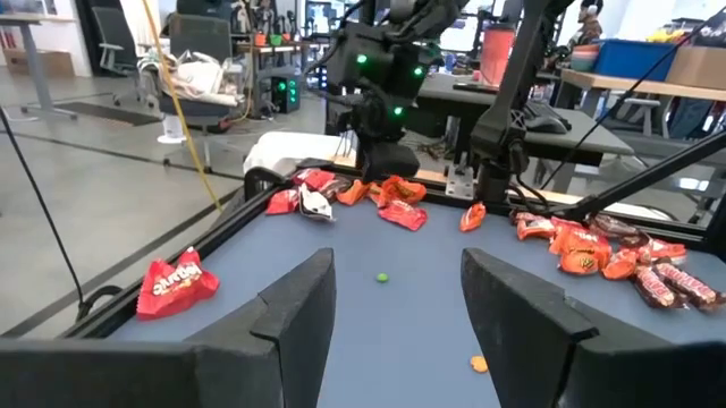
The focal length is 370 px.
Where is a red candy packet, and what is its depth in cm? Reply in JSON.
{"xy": [175, 287], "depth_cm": 37.2}
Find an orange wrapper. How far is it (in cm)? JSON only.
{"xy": [472, 219], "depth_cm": 59.6}
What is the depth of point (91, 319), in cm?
33.3
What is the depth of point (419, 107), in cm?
104.3
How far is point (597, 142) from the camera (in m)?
0.96
